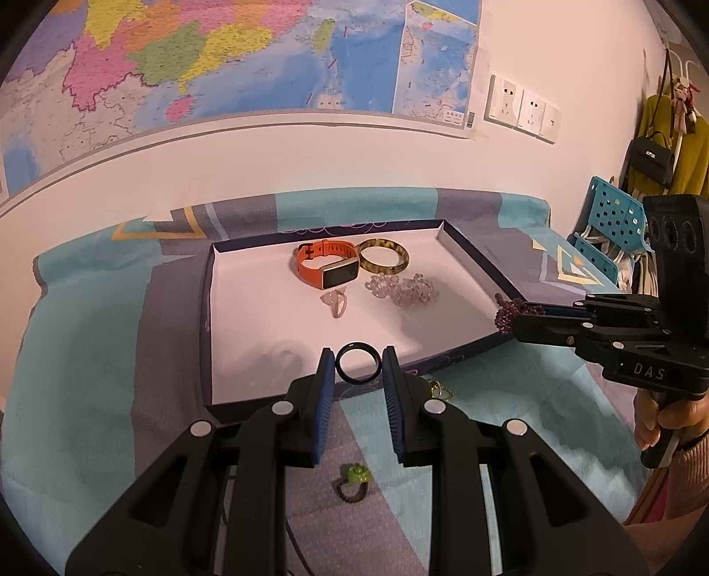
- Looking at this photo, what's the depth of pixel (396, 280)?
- ~287 mm
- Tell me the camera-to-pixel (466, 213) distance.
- ~456 mm
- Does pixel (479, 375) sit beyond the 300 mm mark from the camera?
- no
